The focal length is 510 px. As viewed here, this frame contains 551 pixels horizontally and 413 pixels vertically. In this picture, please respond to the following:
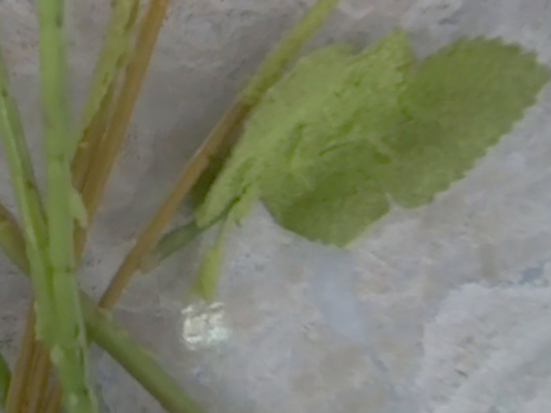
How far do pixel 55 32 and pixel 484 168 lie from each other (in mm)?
98

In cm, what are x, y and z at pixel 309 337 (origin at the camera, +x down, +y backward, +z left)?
(2.7, -12.1, -0.6)

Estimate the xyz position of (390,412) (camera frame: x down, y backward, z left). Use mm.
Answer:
(44, -130, -23)

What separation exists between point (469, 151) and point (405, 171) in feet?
0.039

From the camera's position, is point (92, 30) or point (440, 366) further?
point (440, 366)

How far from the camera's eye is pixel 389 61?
0.377ft

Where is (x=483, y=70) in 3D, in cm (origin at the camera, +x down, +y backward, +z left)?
(-2.5, -11.7, -3.7)

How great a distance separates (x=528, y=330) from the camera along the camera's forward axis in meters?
0.142

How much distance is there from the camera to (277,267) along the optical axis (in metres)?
0.116

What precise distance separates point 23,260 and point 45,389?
2.4 centimetres

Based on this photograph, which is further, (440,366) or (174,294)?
(440,366)

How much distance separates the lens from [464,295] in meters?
0.135

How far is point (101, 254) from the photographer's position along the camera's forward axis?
0.100 m

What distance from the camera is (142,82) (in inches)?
3.99

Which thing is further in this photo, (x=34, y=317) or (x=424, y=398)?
(x=424, y=398)

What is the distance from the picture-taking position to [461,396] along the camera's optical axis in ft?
0.447

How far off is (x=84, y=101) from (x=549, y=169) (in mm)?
106

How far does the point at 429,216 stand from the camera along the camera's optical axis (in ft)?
0.426

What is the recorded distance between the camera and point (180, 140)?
10.5cm

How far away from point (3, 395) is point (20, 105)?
0.181 feet

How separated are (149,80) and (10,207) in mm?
37
